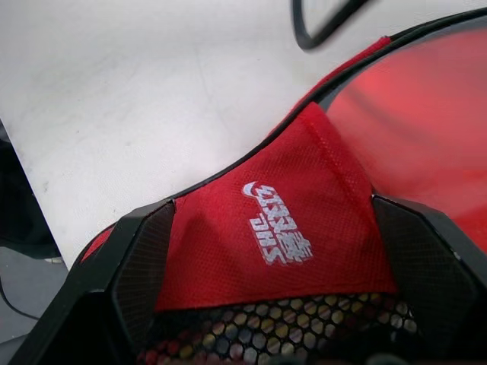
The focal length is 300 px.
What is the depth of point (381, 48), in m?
0.130
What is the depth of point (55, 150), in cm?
16.4
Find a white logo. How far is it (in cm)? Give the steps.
Location: (283, 243)
Edge pixels: (261, 185), (291, 262)
Size in pixels = sqrt((291 - 261)**2 + (262 - 185)**2) = 83 px
Physical size ~ 3.0 cm
Depth = focal length * physical size / size in pixels = 300 * 3.0 / 83 = 10.8 cm
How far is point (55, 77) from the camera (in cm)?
18.8
